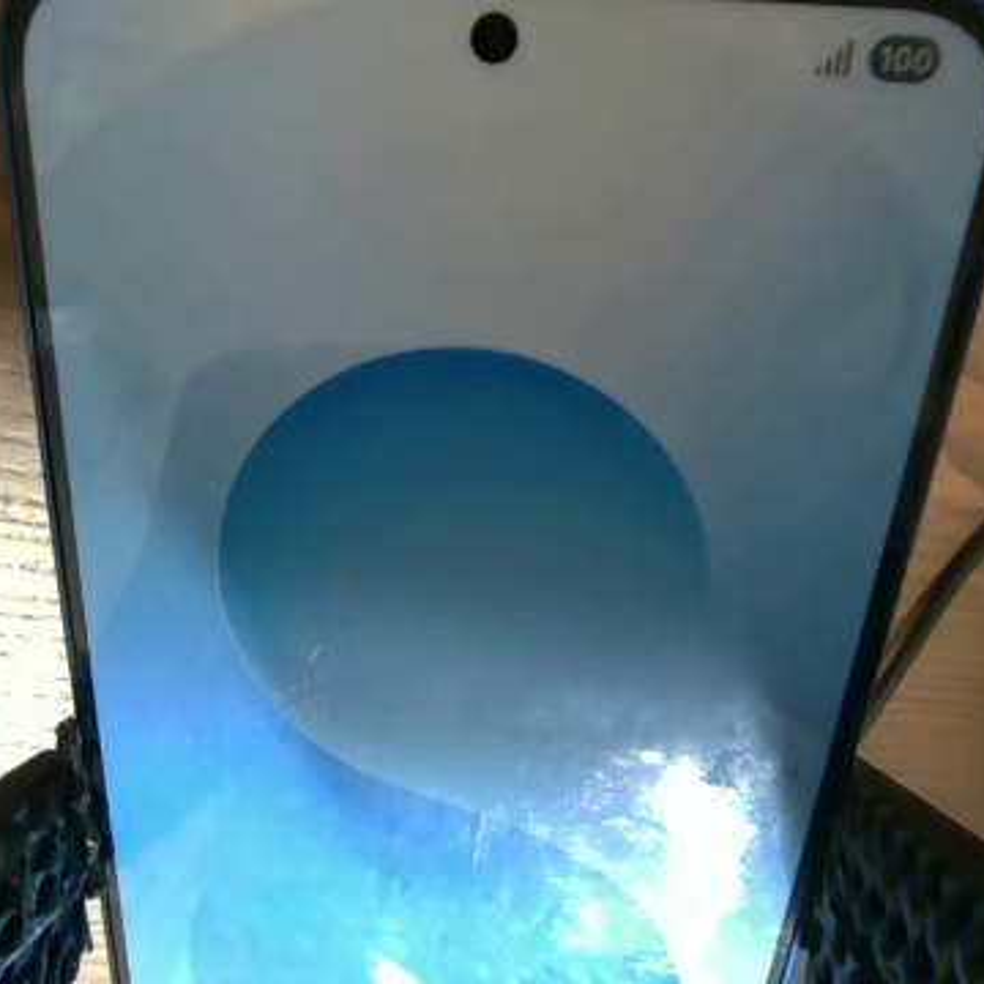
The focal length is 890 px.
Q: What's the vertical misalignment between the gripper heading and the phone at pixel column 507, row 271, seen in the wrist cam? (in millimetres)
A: 57 millimetres up
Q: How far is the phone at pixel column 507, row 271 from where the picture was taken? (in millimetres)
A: 70 millimetres
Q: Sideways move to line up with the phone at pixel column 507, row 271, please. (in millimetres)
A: 5 millimetres right
